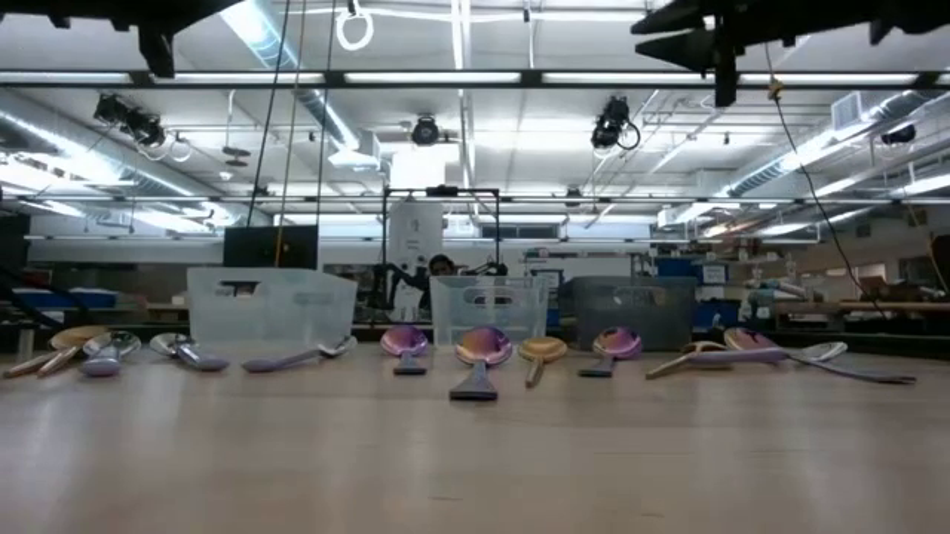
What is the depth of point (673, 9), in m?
0.48
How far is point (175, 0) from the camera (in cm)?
40.6
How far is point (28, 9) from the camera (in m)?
0.39
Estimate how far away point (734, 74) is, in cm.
50.6
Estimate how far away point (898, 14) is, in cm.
40.5
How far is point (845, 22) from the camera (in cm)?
43.2
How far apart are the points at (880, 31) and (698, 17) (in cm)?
14.7
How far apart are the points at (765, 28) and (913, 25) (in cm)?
12.5
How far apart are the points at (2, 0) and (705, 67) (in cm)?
62.1
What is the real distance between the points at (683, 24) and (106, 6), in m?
0.51
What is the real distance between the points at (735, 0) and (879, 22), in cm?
11.4
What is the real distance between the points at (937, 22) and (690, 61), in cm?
20.2
